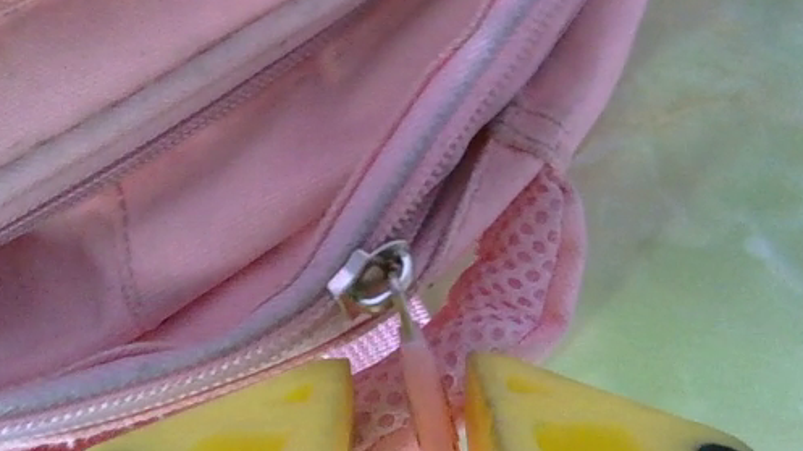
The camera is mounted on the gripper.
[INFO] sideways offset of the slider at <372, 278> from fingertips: left 0.6 centimeters
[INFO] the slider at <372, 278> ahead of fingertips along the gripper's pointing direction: 1.8 centimeters
